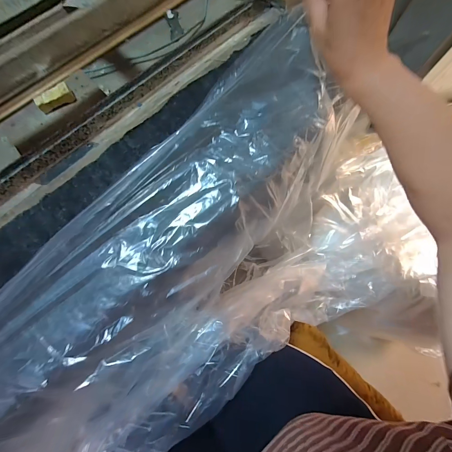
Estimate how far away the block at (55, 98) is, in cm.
33.8
